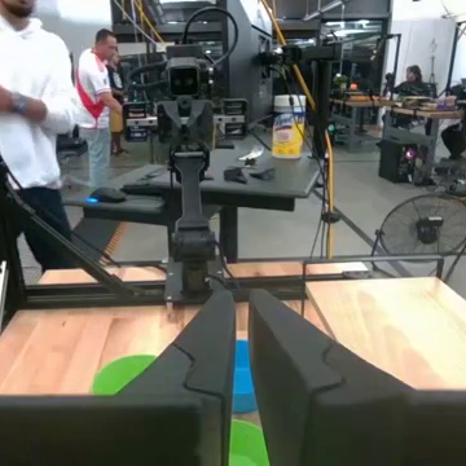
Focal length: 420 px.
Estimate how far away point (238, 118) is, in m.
0.63
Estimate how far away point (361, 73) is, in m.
5.74
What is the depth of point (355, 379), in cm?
6.3
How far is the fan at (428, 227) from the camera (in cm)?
263.8
